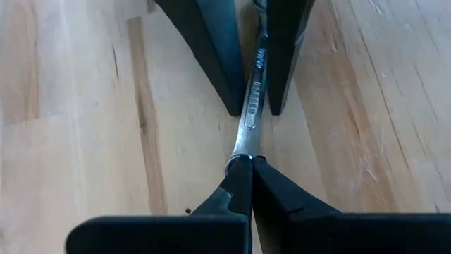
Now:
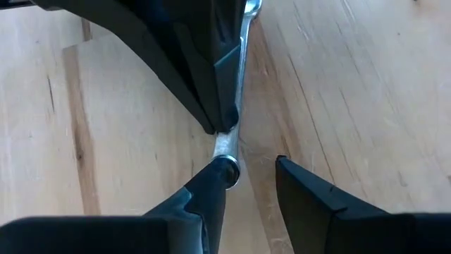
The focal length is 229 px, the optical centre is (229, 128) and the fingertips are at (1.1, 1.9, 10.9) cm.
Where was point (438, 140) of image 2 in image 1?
out of view
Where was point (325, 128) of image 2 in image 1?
[397, 105]
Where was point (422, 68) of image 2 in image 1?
out of view
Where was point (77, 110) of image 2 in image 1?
[141, 79]
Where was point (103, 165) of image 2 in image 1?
[165, 133]
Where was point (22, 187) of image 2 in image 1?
[89, 152]
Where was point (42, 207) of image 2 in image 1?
[108, 172]
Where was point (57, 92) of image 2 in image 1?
[121, 61]
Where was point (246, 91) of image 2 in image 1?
[313, 66]
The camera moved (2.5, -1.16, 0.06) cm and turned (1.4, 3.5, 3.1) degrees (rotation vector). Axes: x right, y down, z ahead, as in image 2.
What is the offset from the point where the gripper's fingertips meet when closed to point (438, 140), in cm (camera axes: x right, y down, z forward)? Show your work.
In image 1: out of view, so can't triangulate
Depth by eye ~ 10.4 cm
Right of the camera = (x - centre x) * depth / focal length = (438 - 229) * 10.4 / 229 = 9.5 cm
Down from the camera = (y - centre y) * depth / focal length = (140 - 128) * 10.4 / 229 = 0.5 cm
Offset = (right, down, depth) - fingertips = (9.5, 0.5, 10.4) - (1.1, 1.9, 10.9) = (8.4, -1.4, -0.5) cm
Is that point where the fingertips would close? no
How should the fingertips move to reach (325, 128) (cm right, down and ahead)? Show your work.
In image 1: (397, 105)
Lens distortion: small
With the camera's turn undone = (397, 105) rotated by (-1.4, -3.5, -3.1) degrees = (375, 103)
Shift in x = 375 - 325 = 50 px
Pixels from centre = 375 - 229 = 146 px
Depth = (focal length * move right - pixels from centre * move ahead) / shift = (229 * 2.5 - 146 * 0.06) / 50 = (572.5 - 8.76) / 50 = 563.74 / 50 = 11.3 cm
Right of the camera = (x - centre x) * depth / focal length = (325 - 229) * 11.3 / 229 = 4.7 cm
Down from the camera = (y - centre y) * depth / focal length = (128 - 128) * 11.3 / 229 = 0.0 cm
Offset = (right, down, depth) - fingertips = (4.7, 0.0, 11.3) - (1.1, 1.9, 10.9) = (3.6, -1.9, 0.4) cm
Is that point where the fingertips would close? maybe
